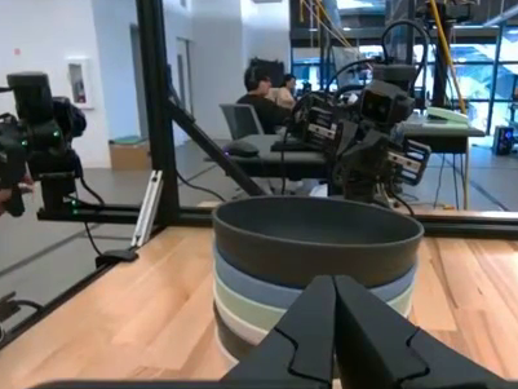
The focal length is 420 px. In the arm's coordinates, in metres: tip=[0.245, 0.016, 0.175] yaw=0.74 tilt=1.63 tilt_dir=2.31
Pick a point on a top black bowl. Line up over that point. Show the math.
Top black bowl: pixel (282, 251)
Where the gripper would land: below the picture
Error right in the picture ≈ -0.020 m
Error up in the picture ≈ 0.136 m
Picture right, in the arm's axes = (cos(yaw), sin(yaw)) = (cos(0.74), sin(0.74)) = (0.738, 0.674)
Picture up, in the arm's axes = (-sin(yaw), cos(yaw)) = (-0.674, 0.738)
Move = error right × picture right + error up × picture up = -0.020 × (0.738, 0.674) + 0.136 × (-0.674, 0.738) = (-0.106, 0.087) m
Target = tip + move = (0.245, 0.016) + (-0.106, 0.087) = (0.139, 0.103) m
Length of the move = √((-0.106)² + 0.087²) = 0.137 m
Lined up before the move (within 0.02 m)? 0.137 ≥ 0.02, so no
